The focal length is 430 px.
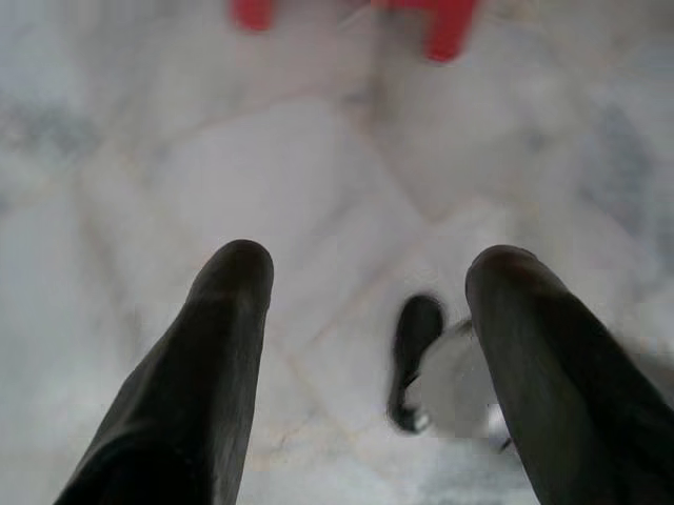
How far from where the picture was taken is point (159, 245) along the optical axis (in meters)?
0.605

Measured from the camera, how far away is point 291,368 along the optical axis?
1.995ft

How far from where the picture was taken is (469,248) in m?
0.633

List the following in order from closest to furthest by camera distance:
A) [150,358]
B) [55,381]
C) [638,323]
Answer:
[150,358]
[55,381]
[638,323]

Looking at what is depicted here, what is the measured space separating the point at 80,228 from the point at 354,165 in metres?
0.399

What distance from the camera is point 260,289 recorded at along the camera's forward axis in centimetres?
9.2

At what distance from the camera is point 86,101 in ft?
1.982

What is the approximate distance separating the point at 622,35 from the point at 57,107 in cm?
96.7

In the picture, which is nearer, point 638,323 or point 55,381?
point 55,381

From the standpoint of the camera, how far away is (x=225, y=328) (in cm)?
6.8

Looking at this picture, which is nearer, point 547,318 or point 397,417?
point 547,318

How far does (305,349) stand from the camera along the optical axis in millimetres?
610

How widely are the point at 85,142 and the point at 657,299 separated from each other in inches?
34.90

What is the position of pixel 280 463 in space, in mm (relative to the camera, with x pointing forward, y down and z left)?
(602, 305, 87)

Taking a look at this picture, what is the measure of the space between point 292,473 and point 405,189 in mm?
440

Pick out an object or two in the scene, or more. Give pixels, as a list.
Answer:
- floor [317,159]

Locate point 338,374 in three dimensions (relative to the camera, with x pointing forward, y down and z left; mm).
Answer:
(612, 179, 5)

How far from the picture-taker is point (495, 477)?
62.0cm
